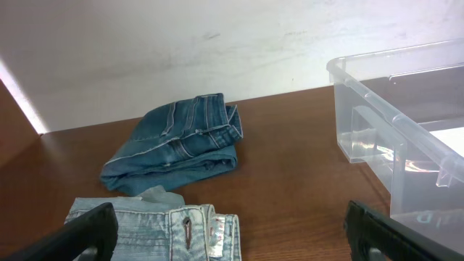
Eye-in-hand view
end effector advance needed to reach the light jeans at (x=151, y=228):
10.7 cm
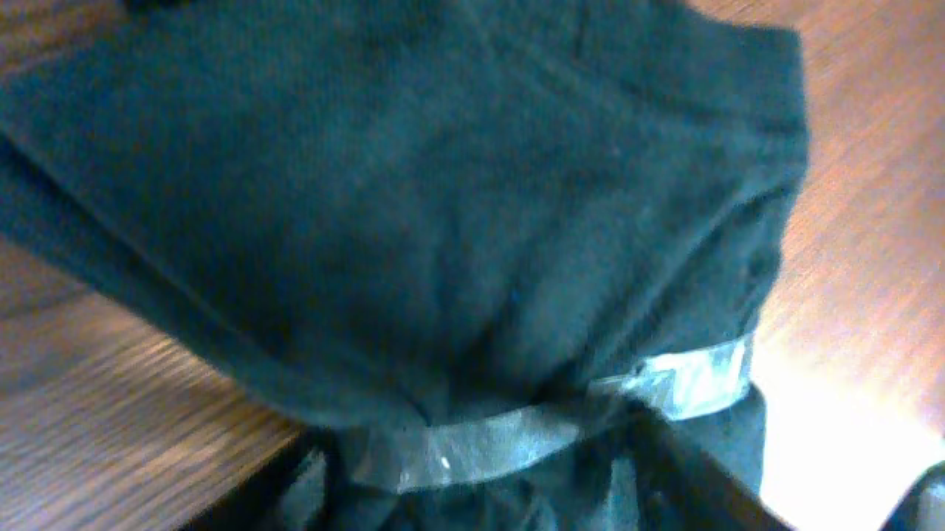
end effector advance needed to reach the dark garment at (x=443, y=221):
1.2 cm
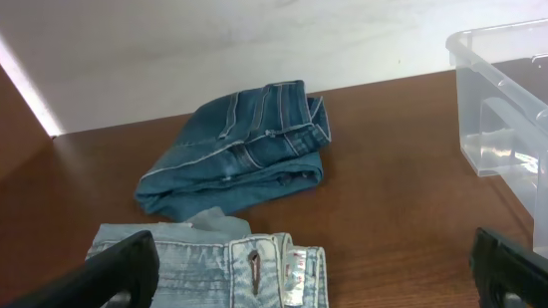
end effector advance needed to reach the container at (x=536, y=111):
11.6 cm
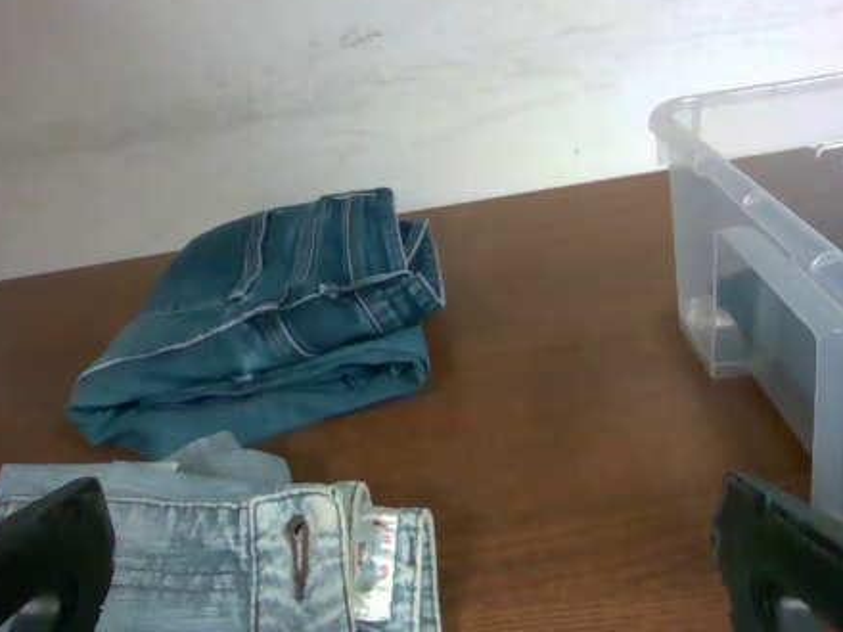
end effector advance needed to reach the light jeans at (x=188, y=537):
11.2 cm
